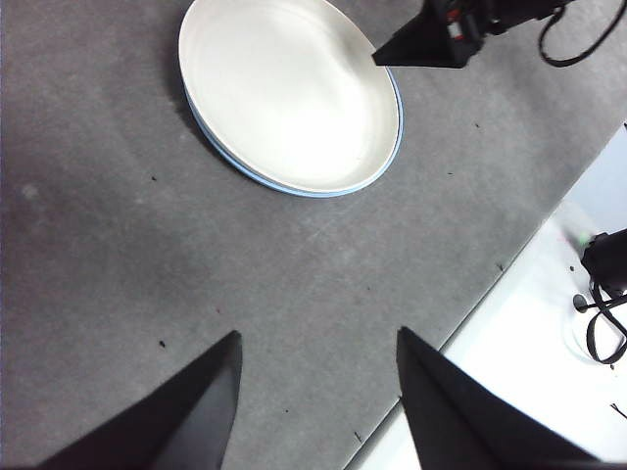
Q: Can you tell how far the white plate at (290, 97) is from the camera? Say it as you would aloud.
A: Forty centimetres
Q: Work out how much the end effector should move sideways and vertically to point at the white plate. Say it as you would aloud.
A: Three centimetres left; five centimetres up
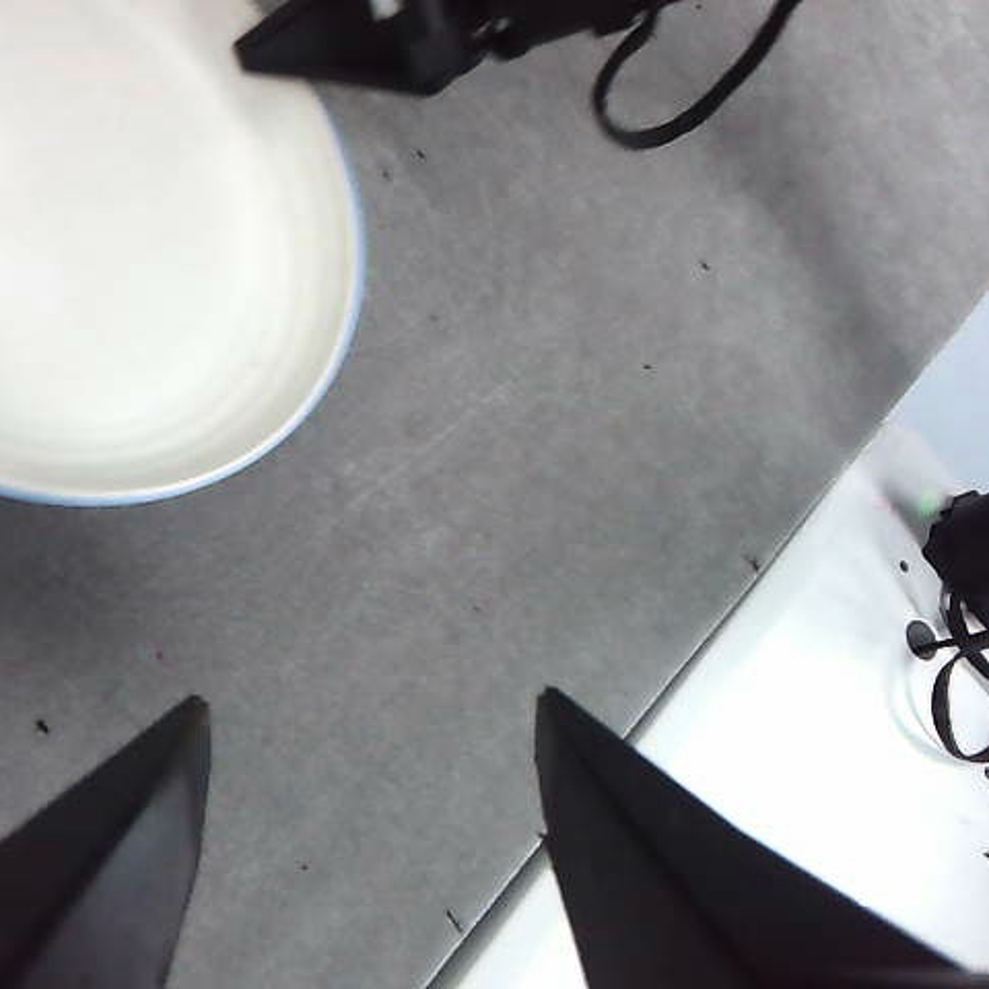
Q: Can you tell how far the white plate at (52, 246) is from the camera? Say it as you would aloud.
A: Twenty-nine centimetres
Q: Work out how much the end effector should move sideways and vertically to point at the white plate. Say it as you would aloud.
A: Ten centimetres left; four centimetres up
